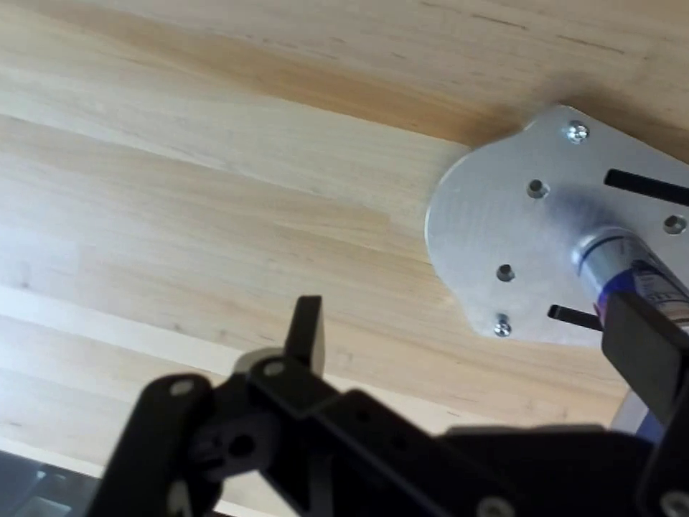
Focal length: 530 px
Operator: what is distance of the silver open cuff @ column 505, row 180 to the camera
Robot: I can't answer that: there isn't a silver open cuff in the photo.
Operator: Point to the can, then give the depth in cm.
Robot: column 648, row 277, 31.9 cm
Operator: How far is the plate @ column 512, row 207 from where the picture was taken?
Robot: 38.8 cm or so.
